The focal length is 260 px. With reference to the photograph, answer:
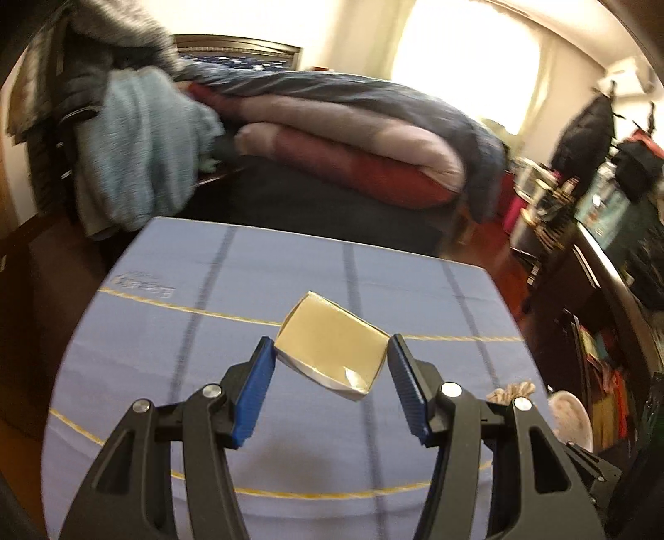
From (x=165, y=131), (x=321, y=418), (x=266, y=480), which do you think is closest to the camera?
(x=266, y=480)

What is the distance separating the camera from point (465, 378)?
0.24m

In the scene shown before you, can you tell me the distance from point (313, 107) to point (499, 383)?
59.8cm

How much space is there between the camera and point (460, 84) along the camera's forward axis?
76.62 inches

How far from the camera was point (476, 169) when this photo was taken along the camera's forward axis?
39.2cm

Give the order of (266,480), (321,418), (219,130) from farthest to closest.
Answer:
(219,130) > (321,418) > (266,480)

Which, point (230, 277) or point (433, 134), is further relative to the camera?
point (433, 134)

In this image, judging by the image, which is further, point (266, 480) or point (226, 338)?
point (226, 338)

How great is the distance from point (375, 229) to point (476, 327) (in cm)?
28.9

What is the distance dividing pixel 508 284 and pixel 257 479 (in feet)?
5.68

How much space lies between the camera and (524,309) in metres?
1.19

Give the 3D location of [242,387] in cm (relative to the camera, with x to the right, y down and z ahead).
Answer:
(-3.1, 3.8, 7.7)

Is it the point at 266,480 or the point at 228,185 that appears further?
the point at 228,185

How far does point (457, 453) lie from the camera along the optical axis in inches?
1.82

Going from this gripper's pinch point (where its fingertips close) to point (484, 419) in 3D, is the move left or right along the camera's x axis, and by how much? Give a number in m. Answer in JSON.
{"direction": "right", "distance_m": 0.048}

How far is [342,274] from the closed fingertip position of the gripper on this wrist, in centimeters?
19.3

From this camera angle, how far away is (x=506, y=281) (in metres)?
1.40

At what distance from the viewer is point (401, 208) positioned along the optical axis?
0.48m

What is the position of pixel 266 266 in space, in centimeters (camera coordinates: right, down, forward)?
(-8.0, -1.1, 29.9)

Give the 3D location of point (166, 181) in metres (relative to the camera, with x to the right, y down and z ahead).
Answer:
(-0.342, -0.195, 0.418)

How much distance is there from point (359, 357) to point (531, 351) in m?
1.25

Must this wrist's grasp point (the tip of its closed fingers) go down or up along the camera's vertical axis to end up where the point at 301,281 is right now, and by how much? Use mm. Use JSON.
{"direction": "up", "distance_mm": 28}

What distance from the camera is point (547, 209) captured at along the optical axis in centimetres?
121.8

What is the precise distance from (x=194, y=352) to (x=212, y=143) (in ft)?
1.79

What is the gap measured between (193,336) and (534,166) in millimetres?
2503

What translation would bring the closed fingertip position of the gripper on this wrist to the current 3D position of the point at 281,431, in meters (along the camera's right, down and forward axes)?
(-0.040, 0.086, 0.040)

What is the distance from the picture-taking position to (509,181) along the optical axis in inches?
78.81
